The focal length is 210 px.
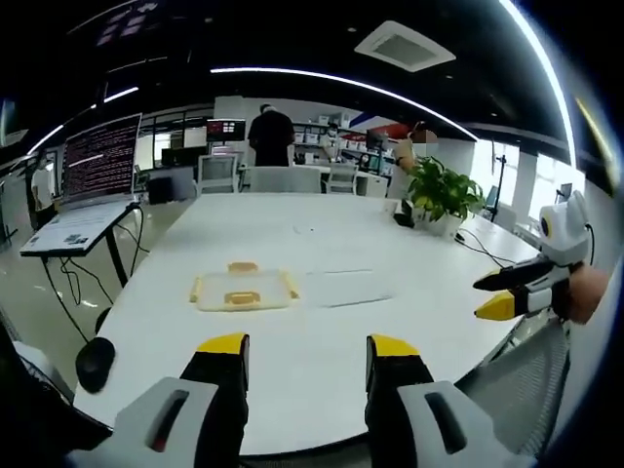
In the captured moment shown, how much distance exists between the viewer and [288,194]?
1163 mm

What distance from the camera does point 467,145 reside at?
4471 millimetres

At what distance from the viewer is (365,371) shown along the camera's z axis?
0.238 m

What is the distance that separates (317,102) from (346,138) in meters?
1.405

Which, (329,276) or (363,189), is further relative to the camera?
(363,189)

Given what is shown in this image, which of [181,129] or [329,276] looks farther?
[181,129]

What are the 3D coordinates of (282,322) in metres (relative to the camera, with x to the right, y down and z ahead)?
(-0.043, 0.131, 0.318)

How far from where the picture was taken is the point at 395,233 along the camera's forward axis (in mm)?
743

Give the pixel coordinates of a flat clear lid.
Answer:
(343, 288)

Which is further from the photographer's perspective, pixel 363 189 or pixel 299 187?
pixel 363 189

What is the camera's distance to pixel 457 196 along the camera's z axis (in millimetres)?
654

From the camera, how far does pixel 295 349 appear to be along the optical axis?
27.1cm

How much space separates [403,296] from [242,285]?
337 millimetres

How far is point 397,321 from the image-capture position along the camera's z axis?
33.1 cm

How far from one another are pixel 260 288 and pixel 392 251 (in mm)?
410

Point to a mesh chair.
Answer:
(526, 370)

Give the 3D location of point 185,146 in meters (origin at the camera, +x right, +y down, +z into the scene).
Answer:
(-3.373, -2.616, 4.509)

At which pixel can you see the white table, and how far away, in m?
[312, 341], 0.287 m

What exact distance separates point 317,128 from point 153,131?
4.738 meters

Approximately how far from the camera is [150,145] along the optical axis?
388.9 centimetres

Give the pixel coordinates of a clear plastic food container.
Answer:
(243, 291)

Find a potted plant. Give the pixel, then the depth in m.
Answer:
(437, 198), 0.721 m
